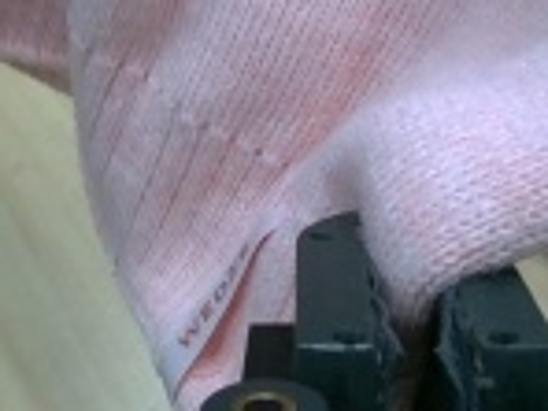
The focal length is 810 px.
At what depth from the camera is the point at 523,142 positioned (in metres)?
0.088

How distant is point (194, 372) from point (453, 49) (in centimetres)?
8.1

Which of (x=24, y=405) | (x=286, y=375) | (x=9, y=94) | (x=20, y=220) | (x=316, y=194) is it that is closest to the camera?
(x=286, y=375)

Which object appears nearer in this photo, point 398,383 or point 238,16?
point 398,383

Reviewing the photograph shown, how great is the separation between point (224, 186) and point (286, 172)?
1.4 cm

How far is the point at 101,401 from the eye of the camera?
32.3 cm

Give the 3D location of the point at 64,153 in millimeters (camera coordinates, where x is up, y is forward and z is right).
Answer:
(26, 421, -106)

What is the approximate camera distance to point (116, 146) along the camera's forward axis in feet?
0.519

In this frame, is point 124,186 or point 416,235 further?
point 124,186

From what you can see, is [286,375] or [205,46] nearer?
[286,375]

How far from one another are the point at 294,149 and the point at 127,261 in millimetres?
46

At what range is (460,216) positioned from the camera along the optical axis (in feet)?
0.285

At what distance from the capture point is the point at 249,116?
142mm

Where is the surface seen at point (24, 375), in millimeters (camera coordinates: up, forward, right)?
(-70, 334, -101)

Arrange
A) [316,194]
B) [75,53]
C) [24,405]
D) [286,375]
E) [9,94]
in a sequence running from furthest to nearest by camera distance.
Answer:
1. [9,94]
2. [24,405]
3. [75,53]
4. [316,194]
5. [286,375]

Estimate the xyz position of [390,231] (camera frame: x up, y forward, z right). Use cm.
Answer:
(-0.3, 9.3, 1.4)

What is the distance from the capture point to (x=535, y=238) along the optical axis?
8.5 centimetres

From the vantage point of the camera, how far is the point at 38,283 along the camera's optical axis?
0.366 meters

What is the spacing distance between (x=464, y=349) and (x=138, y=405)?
0.853 ft

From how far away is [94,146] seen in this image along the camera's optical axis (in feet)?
0.532

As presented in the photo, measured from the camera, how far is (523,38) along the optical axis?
100mm

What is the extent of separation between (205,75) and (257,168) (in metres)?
0.019
